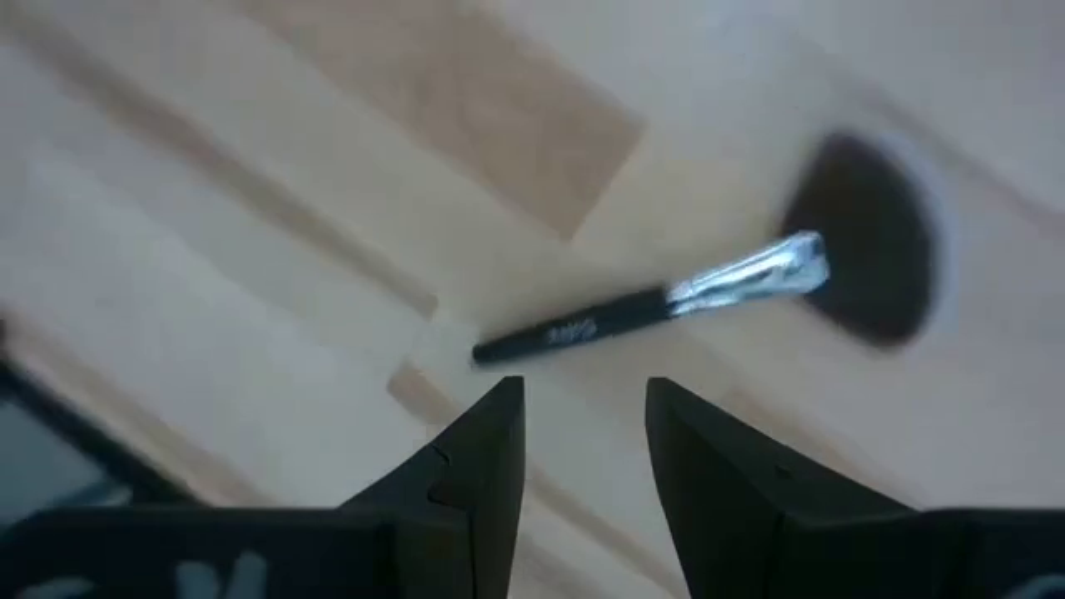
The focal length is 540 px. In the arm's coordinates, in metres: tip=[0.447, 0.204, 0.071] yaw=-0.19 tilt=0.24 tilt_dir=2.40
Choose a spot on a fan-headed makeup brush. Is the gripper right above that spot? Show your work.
Fan-headed makeup brush: pixel (666, 310)
Where the gripper would land: (610, 314)
Error right in the image: about 0.017 m
Error up in the image: about 0.002 m
Image right, in the arm's axes = (cos(yaw), sin(yaw)) = (cos(-0.19), sin(-0.19)) = (0.982, -0.189)
Image up, in the arm's axes = (-sin(yaw), cos(yaw)) = (0.189, 0.982)
Move = error right * image right + error up * image up = 0.017 * (0.982, -0.189) + 0.002 * (0.189, 0.982) = (0.017, -0.001) m
Goal = tip + move = (0.447, 0.204) + (0.017, -0.001) = (0.464, 0.203) m
Distance to move = sqrt(0.017^2 + (-0.001)^2) = 0.017 m
Lined up (within 0.02 m)? 0.017 < 0.02, so yes
